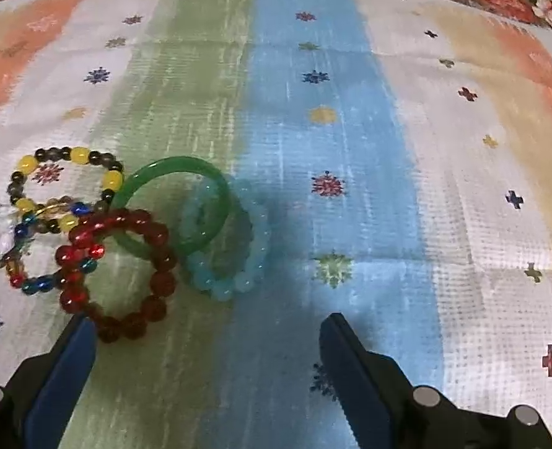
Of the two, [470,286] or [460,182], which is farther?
[460,182]

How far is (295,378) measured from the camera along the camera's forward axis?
0.559 feet

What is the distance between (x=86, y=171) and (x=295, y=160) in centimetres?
14.1

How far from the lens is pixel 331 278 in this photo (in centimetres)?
20.1

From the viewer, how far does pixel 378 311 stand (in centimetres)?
19.2

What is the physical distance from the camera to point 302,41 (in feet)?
1.10

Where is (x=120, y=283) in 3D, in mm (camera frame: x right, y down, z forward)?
(-83, 32, 191)

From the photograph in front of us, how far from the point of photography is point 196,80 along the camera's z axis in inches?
11.46

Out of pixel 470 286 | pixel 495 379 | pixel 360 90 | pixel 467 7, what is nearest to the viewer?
pixel 495 379

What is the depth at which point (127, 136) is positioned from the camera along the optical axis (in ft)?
0.82

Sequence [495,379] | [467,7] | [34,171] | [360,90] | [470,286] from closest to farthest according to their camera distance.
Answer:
[495,379] → [470,286] → [34,171] → [360,90] → [467,7]

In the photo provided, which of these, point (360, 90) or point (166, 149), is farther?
point (360, 90)

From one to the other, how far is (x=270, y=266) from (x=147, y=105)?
162 millimetres

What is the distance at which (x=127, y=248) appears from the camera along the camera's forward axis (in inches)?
7.98

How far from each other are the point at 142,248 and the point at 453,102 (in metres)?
0.28

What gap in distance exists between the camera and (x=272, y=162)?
0.802 feet

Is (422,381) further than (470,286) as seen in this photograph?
No

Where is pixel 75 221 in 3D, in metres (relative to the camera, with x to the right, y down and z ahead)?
(-0.120, -0.002, 0.207)

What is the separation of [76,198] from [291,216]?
0.14 metres

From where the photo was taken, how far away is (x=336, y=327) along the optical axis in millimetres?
111

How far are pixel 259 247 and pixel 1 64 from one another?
13.89 inches

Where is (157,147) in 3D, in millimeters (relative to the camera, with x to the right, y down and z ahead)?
(-80, -53, 247)

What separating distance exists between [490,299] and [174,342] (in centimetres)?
18.0
